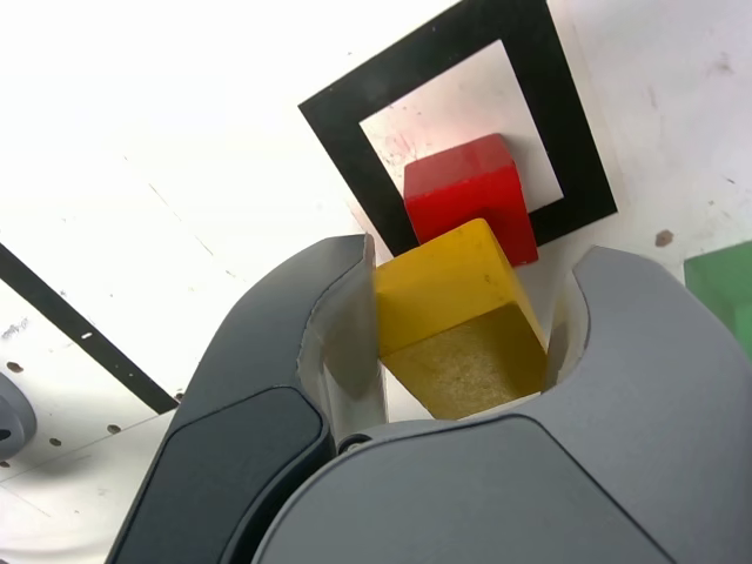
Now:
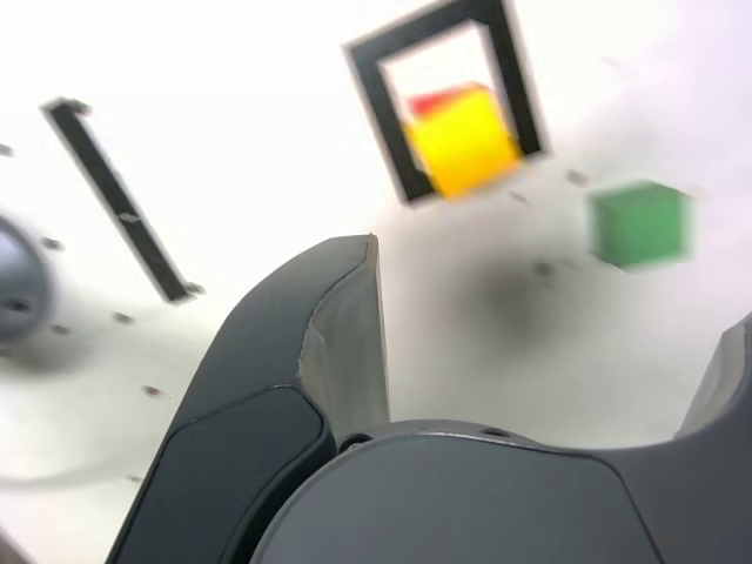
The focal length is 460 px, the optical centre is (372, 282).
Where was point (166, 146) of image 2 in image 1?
[102, 257]
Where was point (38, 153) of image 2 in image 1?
out of view
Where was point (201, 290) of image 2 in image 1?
hidden
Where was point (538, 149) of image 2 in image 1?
[600, 211]
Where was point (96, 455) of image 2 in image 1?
hidden
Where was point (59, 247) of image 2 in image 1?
[20, 368]
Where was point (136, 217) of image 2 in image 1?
[91, 333]
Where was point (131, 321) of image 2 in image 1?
[119, 429]
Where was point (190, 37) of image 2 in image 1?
[91, 124]
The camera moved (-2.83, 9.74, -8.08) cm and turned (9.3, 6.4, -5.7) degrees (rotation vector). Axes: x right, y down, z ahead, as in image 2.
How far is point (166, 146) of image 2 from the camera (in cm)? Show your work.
Match in image 1: (102, 257)
Lens distortion: small
Corrected for the turn = (102, 257) rotated by (-9.3, -6.4, 5.7) degrees = (28, 301)
Parallax in y = 301 − 146 = 155 px
Pixels from centre = 301 − 282 = 19 px
Depth = (focal length × move down − pixels from centre × move ahead) / parallax = (460 × 9.74 − 19 × (-8.08)) / 155 = (4480.4 − (-153.52)) / 155 = 4633.92 / 155 = 29.9 cm
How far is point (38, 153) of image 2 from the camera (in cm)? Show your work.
Match in image 1: out of view, so can't triangulate
Depth ≈ 30.0 cm
